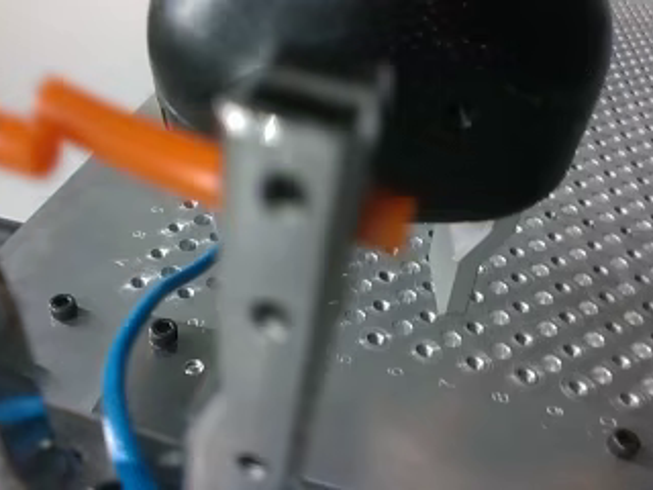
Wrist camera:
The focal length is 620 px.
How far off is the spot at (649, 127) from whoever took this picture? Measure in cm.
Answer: 44.3 centimetres
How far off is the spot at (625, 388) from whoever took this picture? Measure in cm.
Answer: 24.8 centimetres
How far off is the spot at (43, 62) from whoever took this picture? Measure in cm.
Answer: 148.8 centimetres
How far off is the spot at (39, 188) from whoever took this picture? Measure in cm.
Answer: 140.9 centimetres
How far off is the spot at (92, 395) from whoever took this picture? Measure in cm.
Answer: 21.0 centimetres
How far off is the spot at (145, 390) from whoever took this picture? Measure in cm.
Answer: 21.2 centimetres
